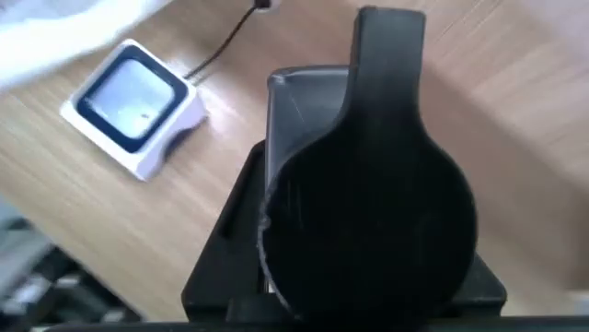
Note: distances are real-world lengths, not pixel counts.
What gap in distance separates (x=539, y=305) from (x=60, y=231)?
0.567m

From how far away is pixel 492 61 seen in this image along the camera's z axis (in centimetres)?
37.0

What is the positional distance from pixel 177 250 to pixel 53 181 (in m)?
0.156

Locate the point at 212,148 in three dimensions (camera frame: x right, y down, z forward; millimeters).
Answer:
(-97, -20, 361)

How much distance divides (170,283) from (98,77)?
8.88 inches

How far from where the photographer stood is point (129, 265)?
0.320 metres

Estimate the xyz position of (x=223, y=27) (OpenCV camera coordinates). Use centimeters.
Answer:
(-9.4, -18.3, 40.1)

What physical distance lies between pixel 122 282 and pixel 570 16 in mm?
523

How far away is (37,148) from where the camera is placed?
33.4cm

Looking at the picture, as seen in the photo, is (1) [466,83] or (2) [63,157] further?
(1) [466,83]

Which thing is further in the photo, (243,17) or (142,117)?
(243,17)

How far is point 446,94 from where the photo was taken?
0.423 metres

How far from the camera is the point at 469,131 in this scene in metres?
0.415

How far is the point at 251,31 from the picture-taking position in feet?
1.328

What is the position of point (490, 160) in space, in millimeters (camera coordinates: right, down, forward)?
(268, -6, 409)

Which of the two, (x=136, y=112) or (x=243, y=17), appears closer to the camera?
(x=136, y=112)

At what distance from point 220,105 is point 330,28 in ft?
0.630

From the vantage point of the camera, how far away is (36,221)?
318mm

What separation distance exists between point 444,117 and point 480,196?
11.5 centimetres

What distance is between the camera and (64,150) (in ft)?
1.108

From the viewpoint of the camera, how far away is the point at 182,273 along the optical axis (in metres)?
0.326
